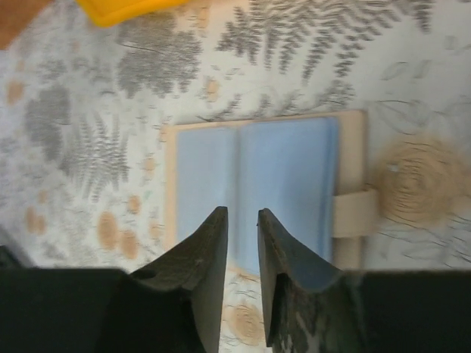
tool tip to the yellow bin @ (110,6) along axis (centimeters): 19.2
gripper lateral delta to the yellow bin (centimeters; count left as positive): 10.8
